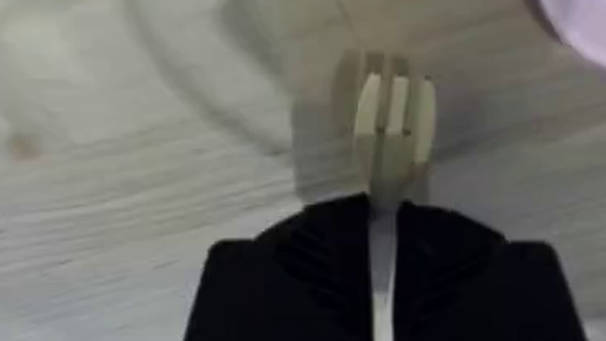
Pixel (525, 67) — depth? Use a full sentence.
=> The camera is separated from pixel (525, 67) by 7.7 inches.
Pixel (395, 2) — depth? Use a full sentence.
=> The camera is separated from pixel (395, 2) by 7.5 inches.
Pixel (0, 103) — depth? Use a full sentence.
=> The camera is separated from pixel (0, 103) by 9.0 inches.
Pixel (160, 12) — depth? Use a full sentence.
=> The camera is separated from pixel (160, 12) by 8.0 inches.
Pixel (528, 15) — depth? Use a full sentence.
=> The camera is separated from pixel (528, 15) by 7.3 inches.
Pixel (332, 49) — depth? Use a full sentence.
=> The camera is separated from pixel (332, 49) by 7.9 inches.
